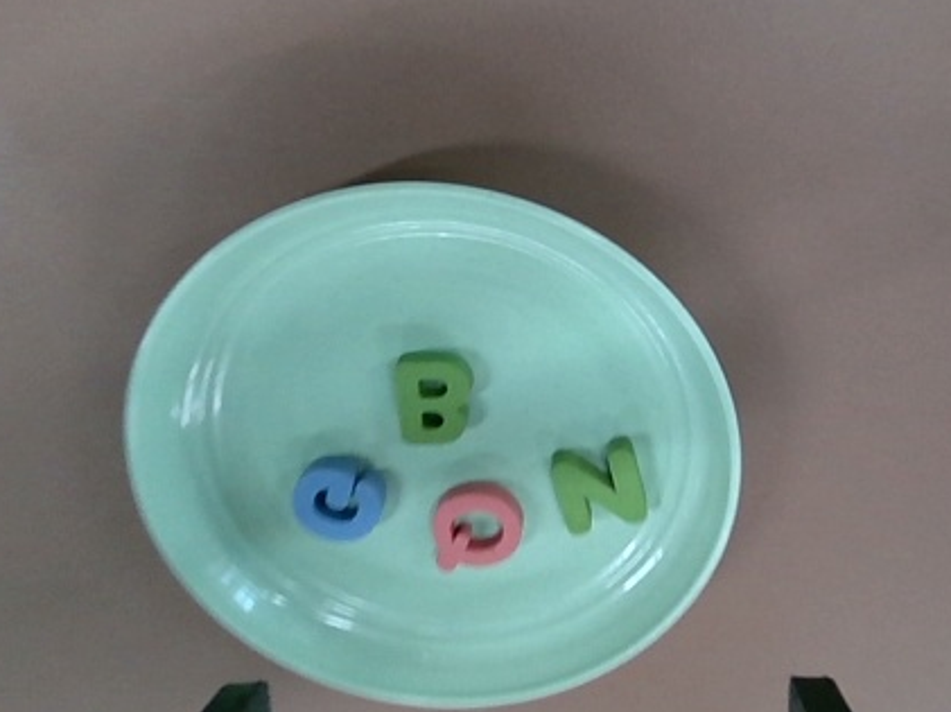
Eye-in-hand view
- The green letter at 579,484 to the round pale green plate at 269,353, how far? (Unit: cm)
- Estimated: 11.3 centimetres.
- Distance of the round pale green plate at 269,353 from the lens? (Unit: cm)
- Estimated at 28.9 centimetres.
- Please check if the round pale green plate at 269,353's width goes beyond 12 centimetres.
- Yes
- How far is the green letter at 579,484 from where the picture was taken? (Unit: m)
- Looks like 0.304 metres.
